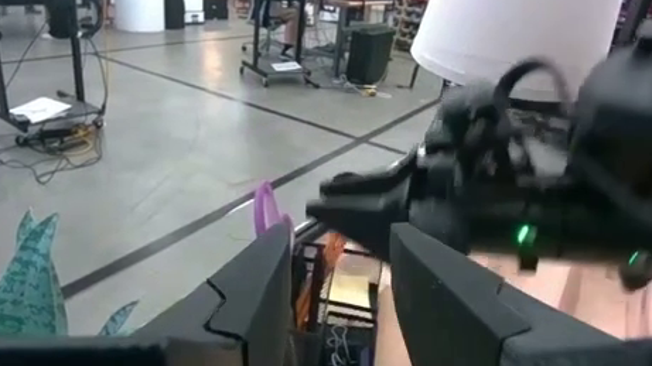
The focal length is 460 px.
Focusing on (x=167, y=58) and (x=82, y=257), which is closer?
(x=82, y=257)

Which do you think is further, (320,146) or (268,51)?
(268,51)

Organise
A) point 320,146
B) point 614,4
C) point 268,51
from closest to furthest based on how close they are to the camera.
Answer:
1. point 614,4
2. point 320,146
3. point 268,51

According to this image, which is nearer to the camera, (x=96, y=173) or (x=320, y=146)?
(x=96, y=173)

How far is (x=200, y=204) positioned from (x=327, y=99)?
2201 mm

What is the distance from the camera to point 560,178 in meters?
0.260

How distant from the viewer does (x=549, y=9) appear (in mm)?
537

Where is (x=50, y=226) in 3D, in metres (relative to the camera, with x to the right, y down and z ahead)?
(-0.149, 0.024, 0.238)

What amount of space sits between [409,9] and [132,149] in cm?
364.9

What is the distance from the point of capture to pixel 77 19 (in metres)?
2.819

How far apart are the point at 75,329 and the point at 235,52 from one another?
14.442ft

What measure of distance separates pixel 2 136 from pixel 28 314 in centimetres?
331.9

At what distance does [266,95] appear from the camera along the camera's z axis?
4244 mm

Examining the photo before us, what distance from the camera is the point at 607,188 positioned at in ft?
0.832

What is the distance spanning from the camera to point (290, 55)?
201.81 inches

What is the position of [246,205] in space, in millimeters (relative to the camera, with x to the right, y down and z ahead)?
(-436, 121, 2495)

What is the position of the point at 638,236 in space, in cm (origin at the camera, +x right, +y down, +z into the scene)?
(16.7, 2.8, 25.4)

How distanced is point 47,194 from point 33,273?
8.175 ft

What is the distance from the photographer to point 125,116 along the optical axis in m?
3.411

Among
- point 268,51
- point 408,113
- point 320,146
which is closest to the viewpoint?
point 320,146

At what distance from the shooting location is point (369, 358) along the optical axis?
0.433m

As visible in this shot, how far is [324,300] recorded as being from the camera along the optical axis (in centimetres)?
46.3

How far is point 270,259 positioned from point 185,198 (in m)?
2.515
